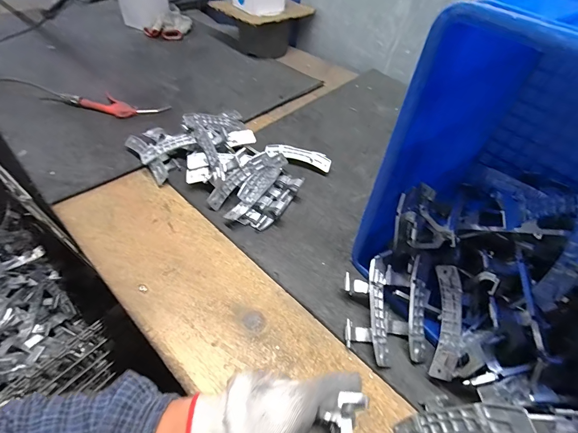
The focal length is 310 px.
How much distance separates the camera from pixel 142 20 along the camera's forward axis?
3.987ft

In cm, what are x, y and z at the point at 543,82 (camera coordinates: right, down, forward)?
(37.5, -19.8, 46.2)

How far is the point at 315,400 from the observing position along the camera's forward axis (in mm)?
268

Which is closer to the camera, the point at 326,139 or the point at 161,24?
the point at 326,139

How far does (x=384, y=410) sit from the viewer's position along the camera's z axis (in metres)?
0.414

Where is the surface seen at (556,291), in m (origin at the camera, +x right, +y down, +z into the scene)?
(0.326, 0.091, 0.382)

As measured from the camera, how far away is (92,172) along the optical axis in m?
0.665

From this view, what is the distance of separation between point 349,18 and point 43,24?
1091 mm

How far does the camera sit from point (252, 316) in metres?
0.485

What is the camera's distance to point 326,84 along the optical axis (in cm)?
99.5

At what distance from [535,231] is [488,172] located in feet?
0.456

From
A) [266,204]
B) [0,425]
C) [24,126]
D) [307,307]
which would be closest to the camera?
[0,425]

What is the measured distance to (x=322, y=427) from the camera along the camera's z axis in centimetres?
28.3

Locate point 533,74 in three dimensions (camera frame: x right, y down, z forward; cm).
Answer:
(36.1, -21.0, 46.4)

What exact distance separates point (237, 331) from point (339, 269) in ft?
0.669

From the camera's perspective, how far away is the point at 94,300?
3.041ft

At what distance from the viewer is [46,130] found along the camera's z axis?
29.29 inches

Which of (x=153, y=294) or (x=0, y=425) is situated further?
(x=153, y=294)

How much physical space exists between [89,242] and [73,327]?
48.4cm

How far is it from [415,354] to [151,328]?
388mm

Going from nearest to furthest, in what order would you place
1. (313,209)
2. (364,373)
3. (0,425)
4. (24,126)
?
1. (0,425)
2. (364,373)
3. (313,209)
4. (24,126)

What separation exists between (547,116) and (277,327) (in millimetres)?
524

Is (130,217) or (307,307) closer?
(307,307)
